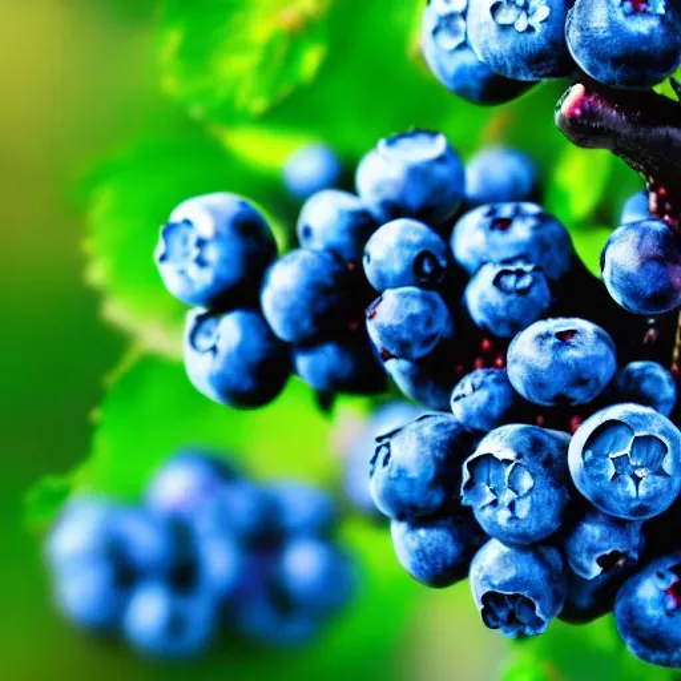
End to end, the blueberry @ 512,238 spans about 14 mm.
From the viewpoint of this photo, the blueberry @ 512,238 is 182 mm away.
